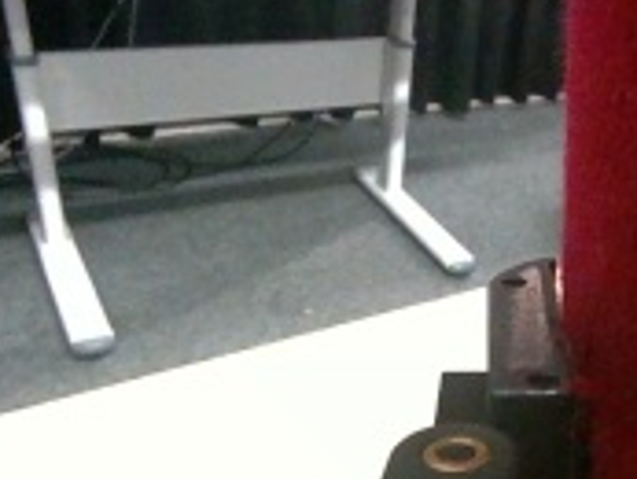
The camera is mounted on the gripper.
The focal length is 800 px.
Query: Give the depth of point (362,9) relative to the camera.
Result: Approx. 215.7 centimeters
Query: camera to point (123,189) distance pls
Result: Approx. 196.2 centimeters
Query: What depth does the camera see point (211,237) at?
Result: Approx. 179.7 centimeters
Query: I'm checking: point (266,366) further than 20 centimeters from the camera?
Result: Yes
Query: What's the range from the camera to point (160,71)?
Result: Approx. 166.4 centimeters
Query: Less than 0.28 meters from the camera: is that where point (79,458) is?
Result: No
